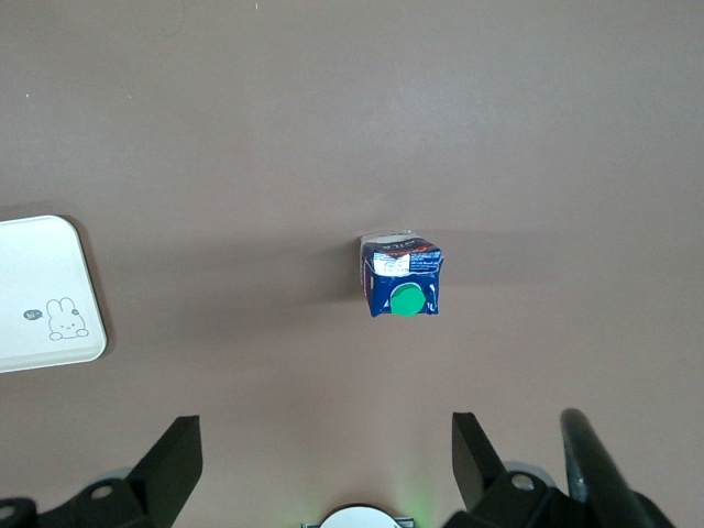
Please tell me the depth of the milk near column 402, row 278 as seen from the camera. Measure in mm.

393 millimetres.

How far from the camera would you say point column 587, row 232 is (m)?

0.592 metres.

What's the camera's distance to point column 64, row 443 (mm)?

679 millimetres.

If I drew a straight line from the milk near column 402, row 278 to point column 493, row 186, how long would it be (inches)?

10.4 inches.

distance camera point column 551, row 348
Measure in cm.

63.1 centimetres.

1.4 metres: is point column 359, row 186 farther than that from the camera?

No.

